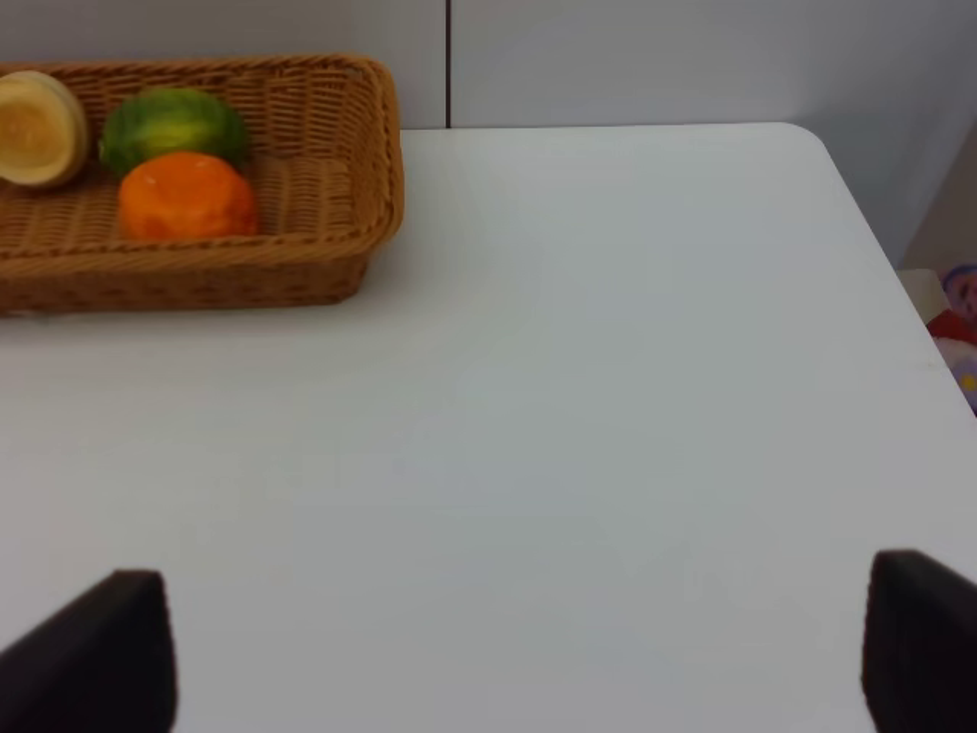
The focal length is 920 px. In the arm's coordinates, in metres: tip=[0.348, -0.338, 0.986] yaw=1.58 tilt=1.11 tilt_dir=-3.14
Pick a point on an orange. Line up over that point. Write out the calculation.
Orange: at (180, 194)
Spot straight below the gripper: below the picture
Gap right in the picture ≈ -0.168 m
Gap up in the picture ≈ 0.349 m
Picture right, in the arm's axes = (cos(yaw), sin(yaw)) = (cos(1.58), sin(1.58)) = (-0.009, 1.000)
Picture up, in the arm's axes = (-sin(yaw), cos(yaw)) = (-1.000, -0.009)
Move = gap right × picture right + gap up × picture up = -0.168 × (-0.009, 1.000) + 0.349 × (-1.000, -0.009) = (-0.347, -0.171) m
New position = tip + move = (0.348, -0.338) + (-0.347, -0.171) = (0.001, -0.509) m
Distance to move = √((-0.347)² + (-0.171)²) = 0.387 m
Lined up already (within 0.02 m)? 0.387 ≥ 0.02, so no
